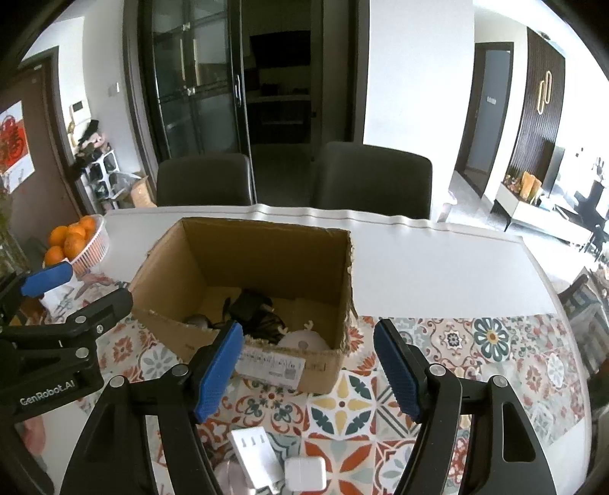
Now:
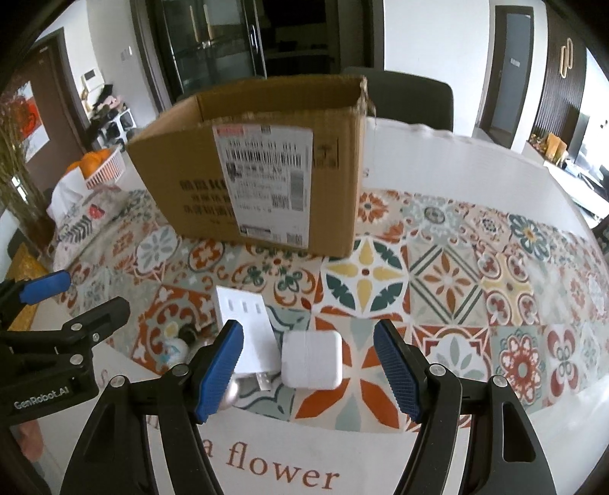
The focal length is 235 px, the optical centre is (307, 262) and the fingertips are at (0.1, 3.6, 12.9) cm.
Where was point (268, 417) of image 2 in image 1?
out of view
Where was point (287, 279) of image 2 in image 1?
[280, 411]
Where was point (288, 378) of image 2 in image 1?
[289, 485]
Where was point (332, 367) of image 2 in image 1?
[319, 480]
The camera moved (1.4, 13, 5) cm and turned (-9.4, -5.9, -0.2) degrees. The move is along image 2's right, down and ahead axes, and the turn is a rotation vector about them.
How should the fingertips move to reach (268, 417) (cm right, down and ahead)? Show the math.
In image 1: out of view, so can't triangulate
Depth ≈ 15.9 cm
Right of the camera ≈ -3.2 cm
Down from the camera ≈ 12.6 cm
Offset = (right, down, depth) − fingertips = (-3.2, 12.6, 15.9) − (0.1, 3.6, 12.9) = (-3.3, 9.0, 3.0) cm
Between the fingers? no
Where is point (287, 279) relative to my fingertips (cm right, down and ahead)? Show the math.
In image 1: (280, 411)
Lens distortion: too large to triangulate
Depth ≈ 23.6 cm
Right of the camera = (x − centre x) × depth ÷ focal length = (287 − 307) × 23.6 ÷ 235 = -2.0 cm
Down from the camera = (y − centre y) × depth ÷ focal length = (279 − 262) × 23.6 ÷ 235 = 1.7 cm
Offset = (right, down, depth) − fingertips = (-2.0, 1.7, 23.6) − (0.1, 3.6, 12.9) = (-2.1, -1.9, 10.7) cm
Between the fingers? no
